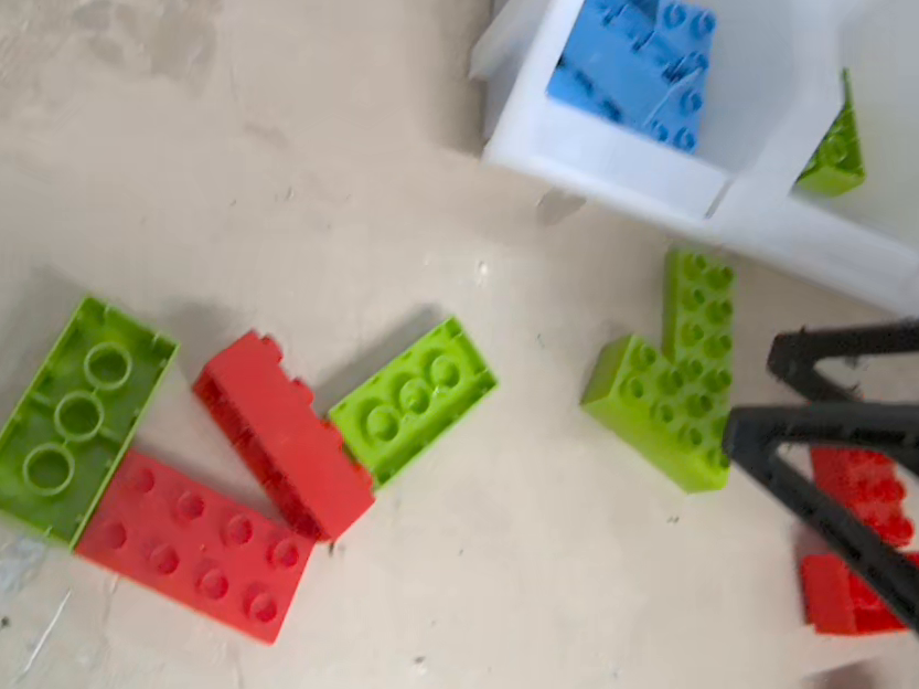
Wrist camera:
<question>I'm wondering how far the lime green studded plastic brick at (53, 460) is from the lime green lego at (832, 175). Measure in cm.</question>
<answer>37.9</answer>
